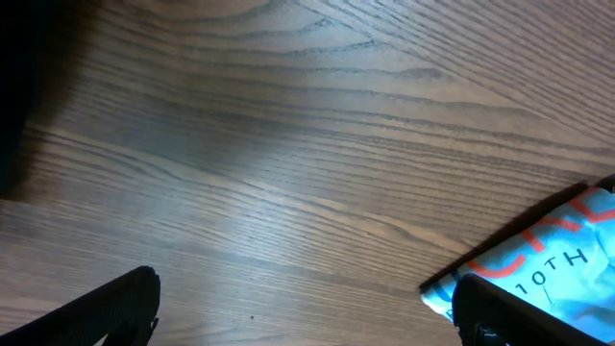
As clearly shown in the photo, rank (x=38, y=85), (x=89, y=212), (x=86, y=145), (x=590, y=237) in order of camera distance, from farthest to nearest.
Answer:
1. (x=590, y=237)
2. (x=89, y=212)
3. (x=86, y=145)
4. (x=38, y=85)

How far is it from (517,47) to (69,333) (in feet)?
0.87

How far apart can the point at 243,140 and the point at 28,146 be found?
0.455 feet

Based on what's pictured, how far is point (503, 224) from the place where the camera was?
0.926ft

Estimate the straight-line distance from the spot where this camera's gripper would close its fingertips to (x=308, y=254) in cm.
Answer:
18.0

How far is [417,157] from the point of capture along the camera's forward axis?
239 millimetres

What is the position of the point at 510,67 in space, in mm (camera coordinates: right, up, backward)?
(140, 74, -215)

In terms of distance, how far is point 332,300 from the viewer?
30.2 cm

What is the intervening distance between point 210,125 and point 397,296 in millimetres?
241

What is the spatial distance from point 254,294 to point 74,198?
164 millimetres

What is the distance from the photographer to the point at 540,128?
0.788 feet

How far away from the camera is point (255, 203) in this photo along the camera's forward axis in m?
0.24

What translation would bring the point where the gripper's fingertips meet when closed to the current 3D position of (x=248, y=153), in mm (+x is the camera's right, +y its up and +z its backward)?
(-42, 48, -126)

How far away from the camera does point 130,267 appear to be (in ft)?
0.84

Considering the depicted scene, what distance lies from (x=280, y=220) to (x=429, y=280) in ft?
0.54

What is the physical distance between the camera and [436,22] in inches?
7.71

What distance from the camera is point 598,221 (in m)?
0.25

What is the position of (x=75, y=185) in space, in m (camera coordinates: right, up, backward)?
(-0.164, -0.009, -0.217)

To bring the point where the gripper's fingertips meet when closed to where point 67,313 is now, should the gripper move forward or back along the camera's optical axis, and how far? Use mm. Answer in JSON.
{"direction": "back", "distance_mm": 32}

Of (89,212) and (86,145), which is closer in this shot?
(86,145)

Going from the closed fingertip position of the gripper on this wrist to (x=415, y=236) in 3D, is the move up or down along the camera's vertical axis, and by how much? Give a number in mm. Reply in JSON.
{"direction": "down", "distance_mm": 22}

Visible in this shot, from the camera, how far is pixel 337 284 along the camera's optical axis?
0.29 metres

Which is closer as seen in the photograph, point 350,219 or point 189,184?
point 189,184

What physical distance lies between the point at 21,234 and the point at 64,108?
11.2cm

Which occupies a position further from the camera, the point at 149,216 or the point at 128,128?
the point at 149,216

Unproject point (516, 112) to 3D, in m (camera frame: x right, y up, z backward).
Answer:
(0.156, 0.046, -0.231)

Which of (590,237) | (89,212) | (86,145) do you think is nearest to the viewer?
(86,145)
